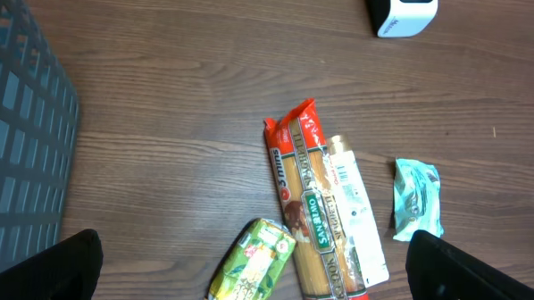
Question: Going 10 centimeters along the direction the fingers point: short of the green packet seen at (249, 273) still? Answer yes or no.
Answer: Yes

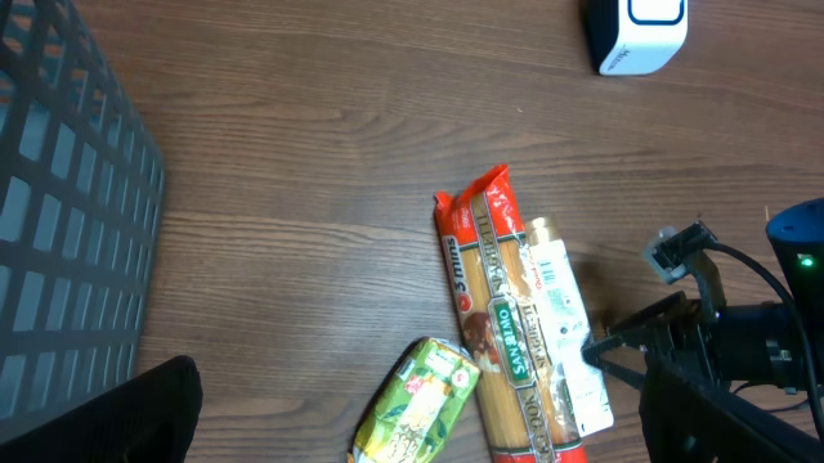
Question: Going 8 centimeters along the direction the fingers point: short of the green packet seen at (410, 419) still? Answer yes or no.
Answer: Yes

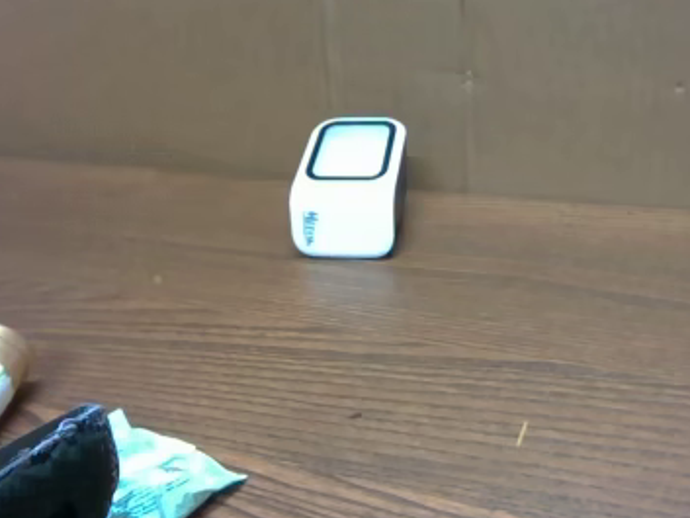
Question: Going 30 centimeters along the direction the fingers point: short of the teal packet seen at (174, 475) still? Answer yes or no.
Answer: No

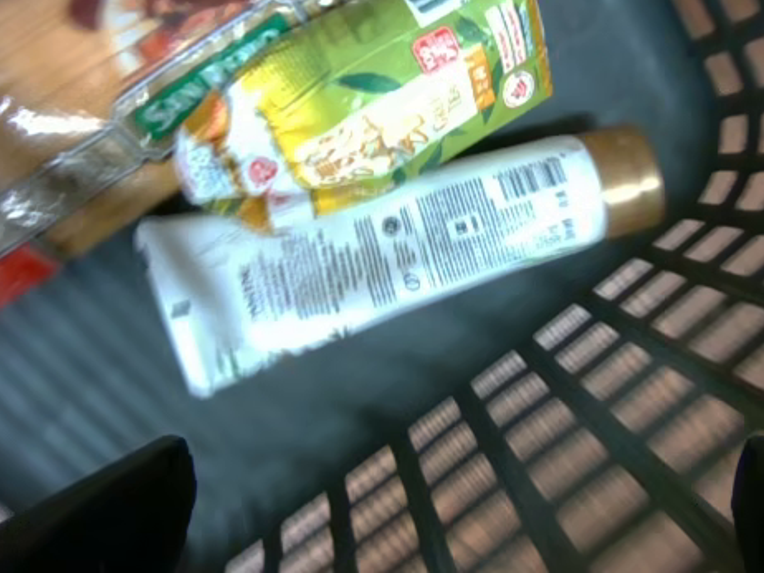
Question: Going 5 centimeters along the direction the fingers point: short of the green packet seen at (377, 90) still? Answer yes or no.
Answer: Yes

